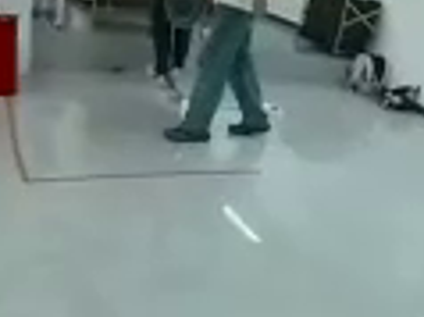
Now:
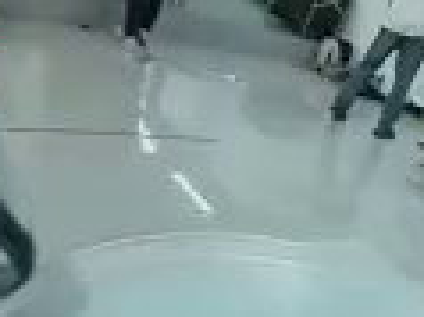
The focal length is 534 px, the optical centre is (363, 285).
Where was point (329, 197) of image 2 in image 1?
[375, 217]
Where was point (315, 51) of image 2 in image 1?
[348, 69]
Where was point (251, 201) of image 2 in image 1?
[297, 228]
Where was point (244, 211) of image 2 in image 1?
[290, 239]
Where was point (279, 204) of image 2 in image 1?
[324, 230]
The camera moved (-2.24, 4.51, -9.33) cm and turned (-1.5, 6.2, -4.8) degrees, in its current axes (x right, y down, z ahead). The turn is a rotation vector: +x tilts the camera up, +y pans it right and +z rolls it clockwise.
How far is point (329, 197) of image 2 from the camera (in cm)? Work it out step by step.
In image 1: (375, 217)
Lens distortion: small
Corrected for the turn = (375, 217) rotated by (1.5, -6.2, 4.8) degrees = (323, 201)
Shift in x = 323 − 329 = -6 px, too small to triangulate
Depth ≈ 301.0 cm
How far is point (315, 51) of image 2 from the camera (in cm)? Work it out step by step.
In image 1: (348, 69)
Lens distortion: too large to triangulate
Depth ≈ 553.4 cm
